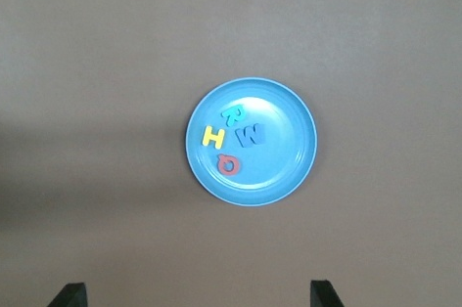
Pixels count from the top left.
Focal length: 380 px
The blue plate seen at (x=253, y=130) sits 43.1 centimetres from the gripper's fingertips.
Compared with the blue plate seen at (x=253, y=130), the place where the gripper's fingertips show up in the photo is lower.
